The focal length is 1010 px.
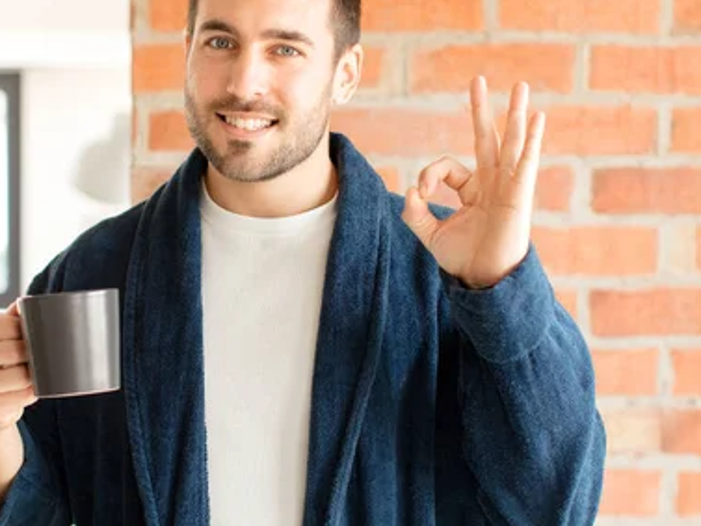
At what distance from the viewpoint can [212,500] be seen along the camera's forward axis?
46.3 inches

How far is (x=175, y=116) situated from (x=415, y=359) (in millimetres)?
516

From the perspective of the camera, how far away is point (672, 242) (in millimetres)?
1516

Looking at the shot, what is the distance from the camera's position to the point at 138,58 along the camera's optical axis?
1.42 metres

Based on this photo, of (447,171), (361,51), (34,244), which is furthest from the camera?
(34,244)

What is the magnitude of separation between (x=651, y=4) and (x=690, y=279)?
0.41 meters

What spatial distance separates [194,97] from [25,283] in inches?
192

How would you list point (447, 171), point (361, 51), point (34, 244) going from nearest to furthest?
point (447, 171) → point (361, 51) → point (34, 244)

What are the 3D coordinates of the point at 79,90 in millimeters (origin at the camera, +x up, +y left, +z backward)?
(972, 1526, -5546)

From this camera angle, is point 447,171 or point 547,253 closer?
point 447,171

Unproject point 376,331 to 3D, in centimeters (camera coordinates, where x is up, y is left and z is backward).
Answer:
(-8, -3, -118)

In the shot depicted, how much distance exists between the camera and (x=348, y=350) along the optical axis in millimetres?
1188

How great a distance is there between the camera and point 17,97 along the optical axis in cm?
568

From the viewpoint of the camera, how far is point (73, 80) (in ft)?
18.2

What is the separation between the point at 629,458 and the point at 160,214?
778 mm

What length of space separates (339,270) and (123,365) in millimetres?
289

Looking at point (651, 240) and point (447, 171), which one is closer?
point (447, 171)

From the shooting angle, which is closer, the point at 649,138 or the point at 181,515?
the point at 181,515

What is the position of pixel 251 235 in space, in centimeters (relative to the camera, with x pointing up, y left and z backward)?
(3, 12, -125)

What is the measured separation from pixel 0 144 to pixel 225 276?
4.92m

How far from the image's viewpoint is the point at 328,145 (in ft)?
4.28

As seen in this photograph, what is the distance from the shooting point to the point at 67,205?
18.4ft

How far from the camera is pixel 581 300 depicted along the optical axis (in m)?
1.50
